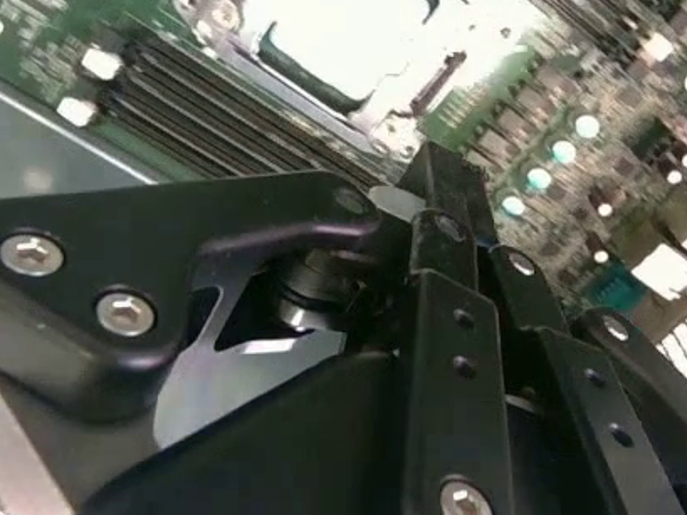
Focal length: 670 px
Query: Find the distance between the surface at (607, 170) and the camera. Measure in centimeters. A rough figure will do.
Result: 26
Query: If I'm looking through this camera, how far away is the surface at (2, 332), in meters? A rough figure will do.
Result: 0.07
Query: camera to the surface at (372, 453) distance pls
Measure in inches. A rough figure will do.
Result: 3
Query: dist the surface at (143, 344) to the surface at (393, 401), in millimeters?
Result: 30
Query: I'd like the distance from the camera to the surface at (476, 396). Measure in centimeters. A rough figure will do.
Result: 8
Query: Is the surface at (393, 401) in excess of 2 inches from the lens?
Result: yes
